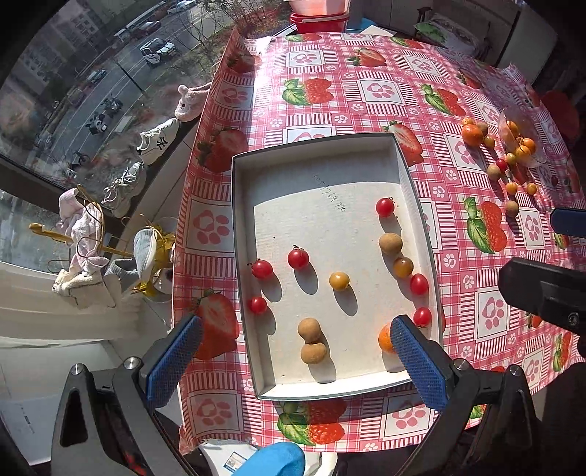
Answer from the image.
Operator: Compared with the point at (330,177), is the point at (148,184) closer to the camera? Reply YES or NO.
Robot: NO
Operator: The point at (344,253) is how far from the camera?
Robot: about 25.0 cm
Operator: Point to the table. Write "n/a" for anything that's not in the picture.
Robot: (366,92)
Operator: Let me know the depth of the yellow fruit at (339,281). Write "n/a" for anything that's not in the picture.
Robot: about 22.8 cm
Operator: Where in the image do you see the tray, and how far from the camera (in centimetres)? Write "n/a" for anything that's not in the picture.
Robot: (311,154), 26.9 cm
